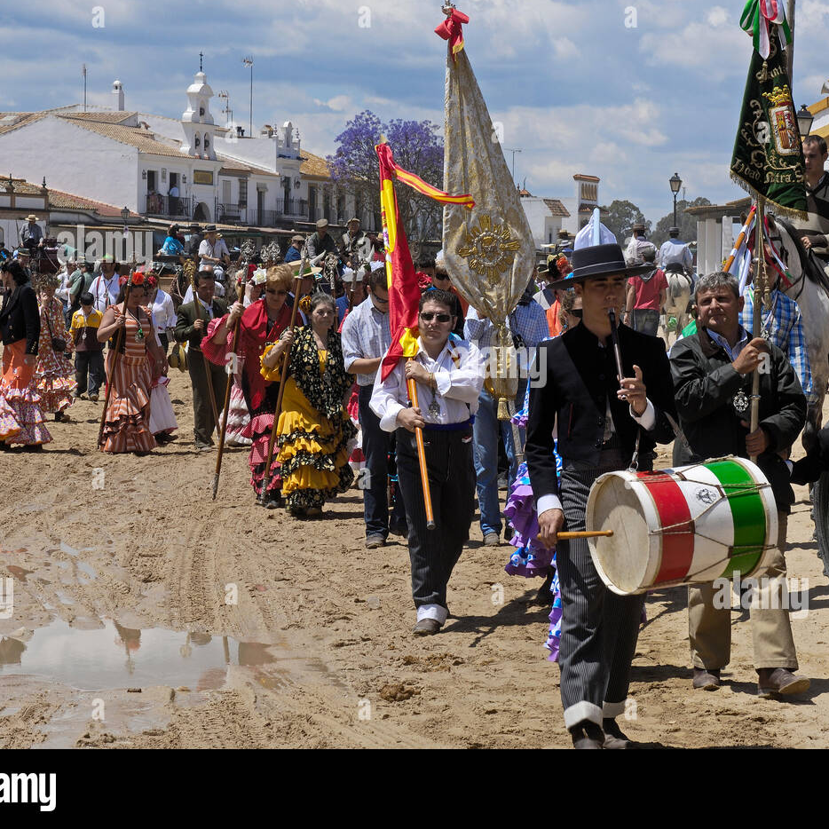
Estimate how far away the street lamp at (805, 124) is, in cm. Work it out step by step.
Edge pixels: (802, 105), (808, 136)
Real size ≈ 32.5 cm
Size in pixels = √((808 − 802)² + (136 − 105)²) = 32 px
Focal length ≈ 1320 px
Distance from the camera = focal length × real size / size in pixels = 1320 × 32.5 / 32 = 1340.6 cm
